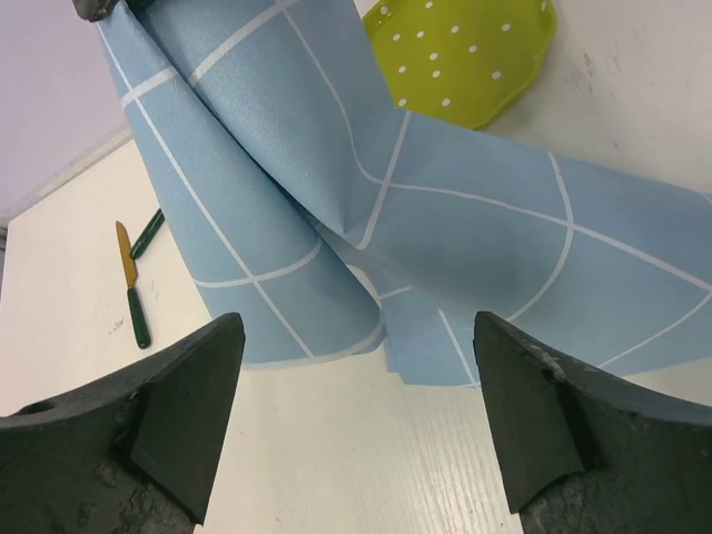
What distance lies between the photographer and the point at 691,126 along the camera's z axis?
11.71 inches

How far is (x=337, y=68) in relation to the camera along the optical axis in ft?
0.540

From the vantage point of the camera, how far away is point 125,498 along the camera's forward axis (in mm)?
75

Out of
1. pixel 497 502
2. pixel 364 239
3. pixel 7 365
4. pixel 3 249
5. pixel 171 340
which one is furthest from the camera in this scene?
pixel 3 249

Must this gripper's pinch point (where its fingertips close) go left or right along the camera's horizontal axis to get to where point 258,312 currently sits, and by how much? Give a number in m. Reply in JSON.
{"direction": "left", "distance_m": 0.040}

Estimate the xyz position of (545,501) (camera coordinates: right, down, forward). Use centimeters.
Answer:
(3.9, 5.0, 9.1)

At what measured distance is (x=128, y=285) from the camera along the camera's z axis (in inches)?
20.57

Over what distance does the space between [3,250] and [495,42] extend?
82.1 cm

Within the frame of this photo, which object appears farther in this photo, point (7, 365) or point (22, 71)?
point (7, 365)

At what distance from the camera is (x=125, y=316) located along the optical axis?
0.517 m

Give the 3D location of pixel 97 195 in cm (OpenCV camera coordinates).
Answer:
(-37.8, -10.1, 61.2)

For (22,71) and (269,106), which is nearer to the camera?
(269,106)

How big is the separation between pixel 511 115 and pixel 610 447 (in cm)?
34.1

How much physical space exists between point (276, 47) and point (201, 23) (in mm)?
24

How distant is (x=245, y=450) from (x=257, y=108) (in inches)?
13.31

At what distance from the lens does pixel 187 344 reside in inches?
4.44

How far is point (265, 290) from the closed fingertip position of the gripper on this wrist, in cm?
4.3

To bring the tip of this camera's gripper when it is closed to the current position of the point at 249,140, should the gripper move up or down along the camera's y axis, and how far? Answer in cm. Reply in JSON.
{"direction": "up", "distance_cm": 6.3}

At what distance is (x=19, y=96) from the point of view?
520 mm

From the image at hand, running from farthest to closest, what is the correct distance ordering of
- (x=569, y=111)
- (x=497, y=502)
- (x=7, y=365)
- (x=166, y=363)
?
(x=7, y=365) → (x=569, y=111) → (x=497, y=502) → (x=166, y=363)

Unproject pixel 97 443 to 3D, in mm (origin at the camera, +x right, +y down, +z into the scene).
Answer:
(-42, 28, 67)

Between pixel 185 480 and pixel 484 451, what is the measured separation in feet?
0.827

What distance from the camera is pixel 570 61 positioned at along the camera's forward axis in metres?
0.349

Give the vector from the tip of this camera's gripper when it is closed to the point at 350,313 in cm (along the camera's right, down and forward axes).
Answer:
(-0.3, 0.0, 3.3)

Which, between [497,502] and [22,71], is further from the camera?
[22,71]

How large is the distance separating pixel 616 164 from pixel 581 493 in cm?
30.0

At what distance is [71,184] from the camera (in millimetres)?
652
